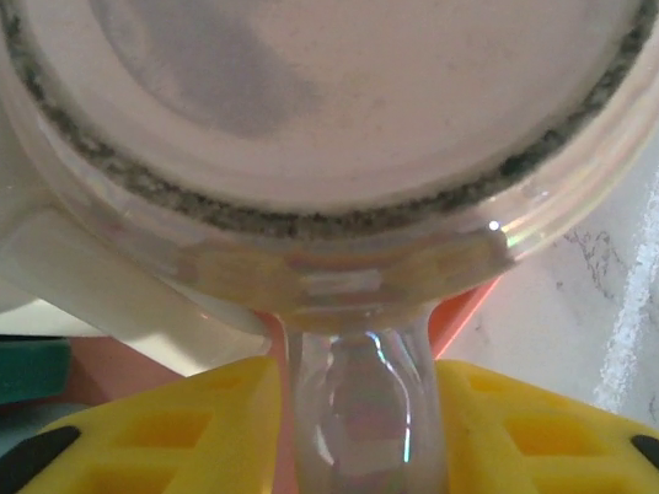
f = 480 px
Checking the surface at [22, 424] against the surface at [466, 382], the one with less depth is the surface at [466, 382].
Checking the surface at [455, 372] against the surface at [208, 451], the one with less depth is the surface at [208, 451].
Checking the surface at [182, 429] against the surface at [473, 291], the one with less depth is the surface at [182, 429].
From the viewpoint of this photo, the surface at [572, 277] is 155 mm away.
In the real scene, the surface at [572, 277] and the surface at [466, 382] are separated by 95 mm, point to point.
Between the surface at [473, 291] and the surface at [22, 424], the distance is 131 mm.
